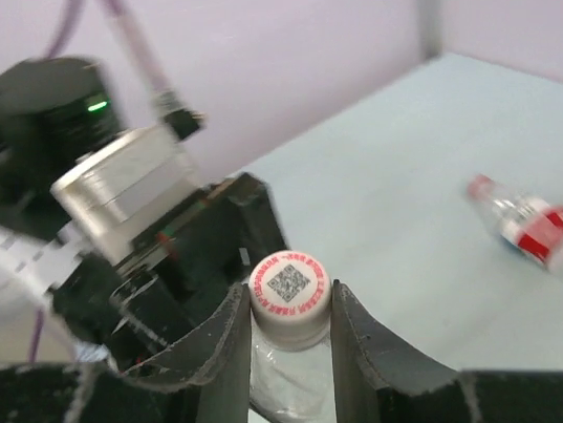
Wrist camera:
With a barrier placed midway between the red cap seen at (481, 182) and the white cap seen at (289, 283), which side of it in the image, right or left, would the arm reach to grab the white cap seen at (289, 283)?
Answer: Left.
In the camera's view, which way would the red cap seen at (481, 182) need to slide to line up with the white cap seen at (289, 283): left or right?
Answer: Left.
